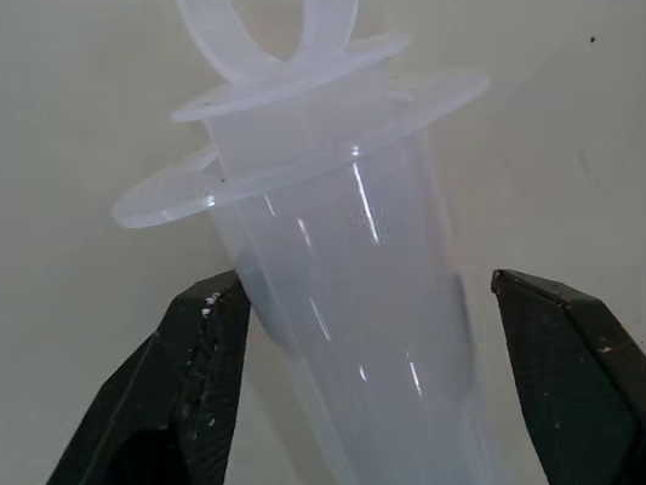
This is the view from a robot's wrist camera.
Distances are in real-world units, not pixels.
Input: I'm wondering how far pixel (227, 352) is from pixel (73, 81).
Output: Estimated: 5.9 centimetres.
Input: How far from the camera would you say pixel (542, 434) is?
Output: 7.7 centimetres.
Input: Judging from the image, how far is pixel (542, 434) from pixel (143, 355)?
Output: roughly 6.4 centimetres
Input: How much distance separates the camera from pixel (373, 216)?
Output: It's about 8.2 centimetres away.
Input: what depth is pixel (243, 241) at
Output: About 8.9 centimetres.
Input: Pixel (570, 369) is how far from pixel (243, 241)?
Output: About 5.8 centimetres, straight-line.
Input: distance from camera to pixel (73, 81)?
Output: Maybe 9.0 centimetres.
